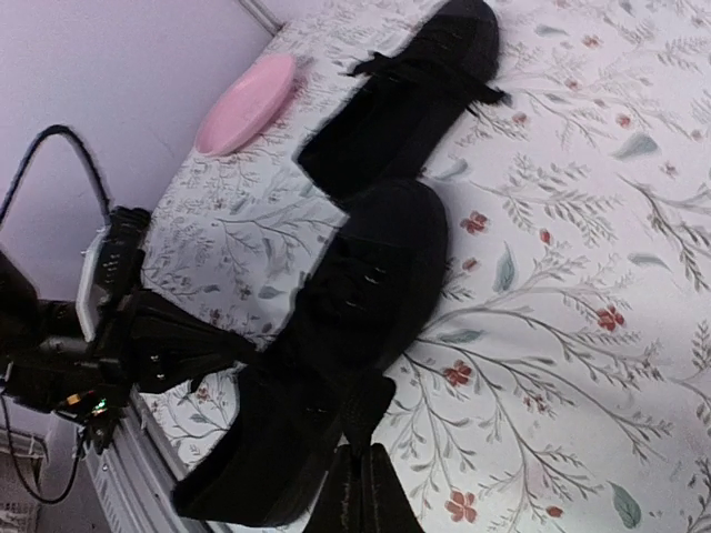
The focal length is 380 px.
Pixel (480, 444) — depth?
Answer: 17.3 cm
Pixel (93, 228) — depth?
Answer: 58.2 cm
Pixel (49, 321) — depth?
Answer: 21.5 cm
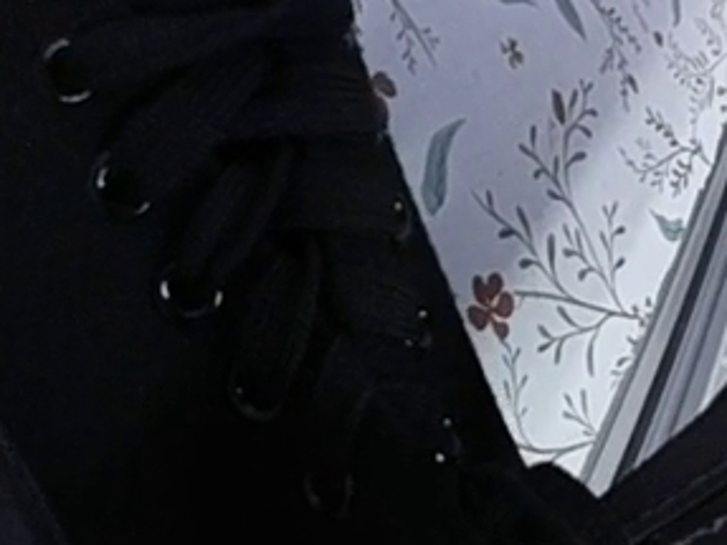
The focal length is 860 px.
Pixel (302, 269) — depth?
Answer: 11.1 cm
Pixel (148, 515) — depth?
Answer: 10.7 cm
Pixel (523, 422) — depth?
Answer: 22.0 cm
